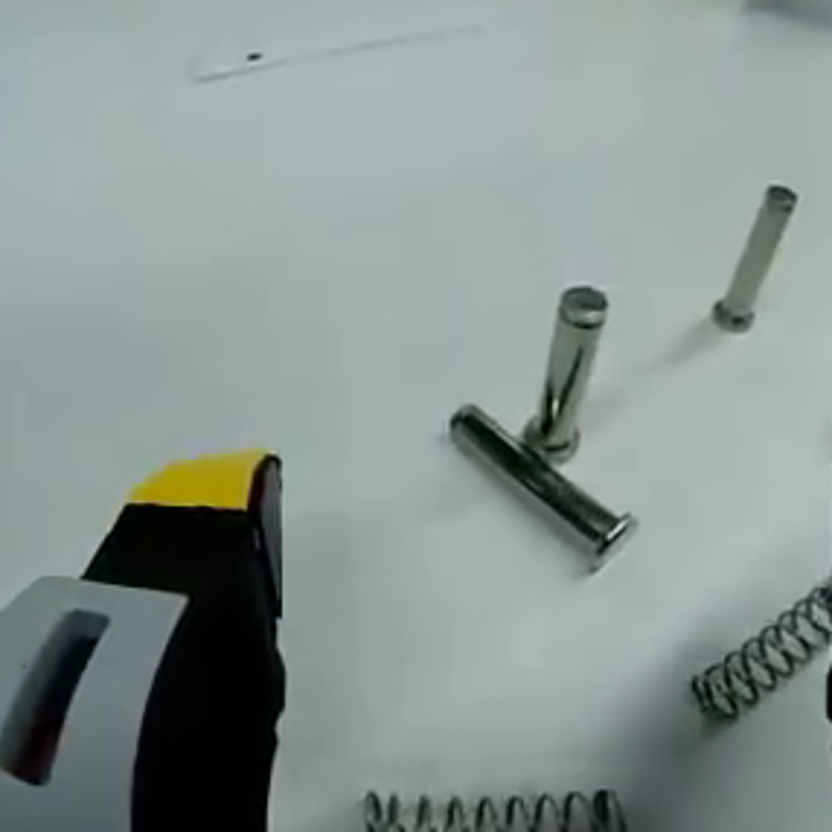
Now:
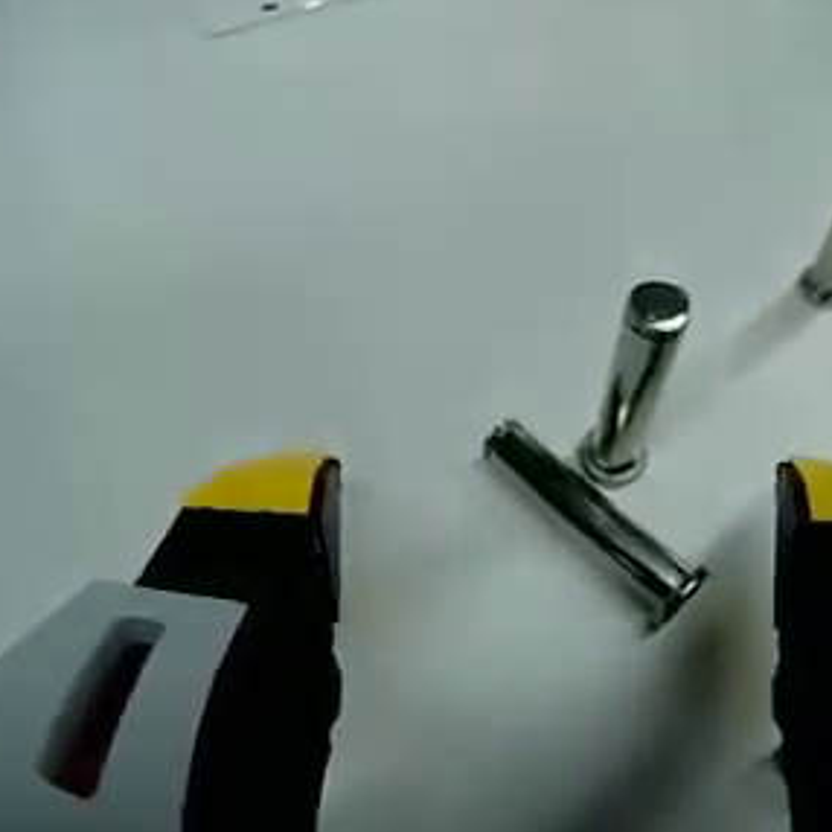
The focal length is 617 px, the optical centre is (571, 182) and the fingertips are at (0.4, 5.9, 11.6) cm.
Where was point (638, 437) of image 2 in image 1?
[570, 422]
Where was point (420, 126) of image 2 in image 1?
[383, 169]
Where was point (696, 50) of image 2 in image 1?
[638, 111]
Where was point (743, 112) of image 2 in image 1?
[674, 166]
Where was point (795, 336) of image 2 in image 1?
[708, 353]
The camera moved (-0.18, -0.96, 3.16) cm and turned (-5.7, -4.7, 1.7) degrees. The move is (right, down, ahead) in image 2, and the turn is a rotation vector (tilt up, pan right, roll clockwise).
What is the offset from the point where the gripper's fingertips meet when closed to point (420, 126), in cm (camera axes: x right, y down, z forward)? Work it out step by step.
Match in image 1: (383, 169)
Lens distortion: too large to triangulate
Depth ≈ 24.8 cm
Right of the camera = (x - centre x) * depth / focal length = (420 - 571) * 24.8 / 617 = -6.1 cm
Down from the camera = (y - centre y) * depth / focal length = (126 - 182) * 24.8 / 617 = -2.3 cm
Offset = (right, down, depth) - fingertips = (-6.1, -2.3, 24.8) - (0.4, 5.9, 11.6) = (-6.5, -8.2, 13.2) cm
Between the fingers? no
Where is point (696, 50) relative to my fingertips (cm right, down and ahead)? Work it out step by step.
Match in image 1: (638, 111)
Lens distortion: too large to triangulate
Depth ≈ 33.0 cm
Right of the camera ≈ 6.9 cm
Down from the camera ≈ -7.3 cm
Offset = (right, down, depth) - fingertips = (6.9, -7.3, 33.0) - (0.4, 5.9, 11.6) = (6.5, -13.2, 21.4) cm
Between the fingers? no
